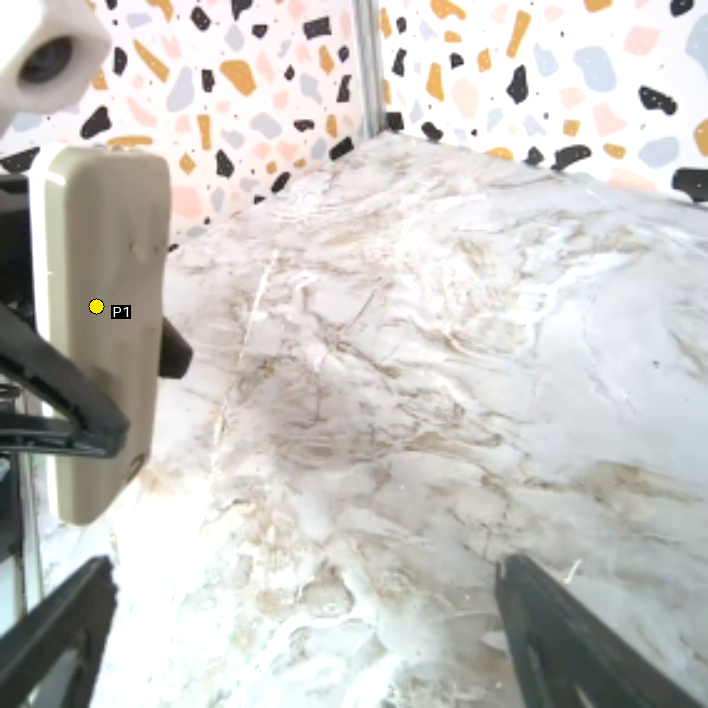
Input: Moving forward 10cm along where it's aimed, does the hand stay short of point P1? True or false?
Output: False
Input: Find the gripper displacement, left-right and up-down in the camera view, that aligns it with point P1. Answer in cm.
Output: Left by 6cm, then up by 4cm
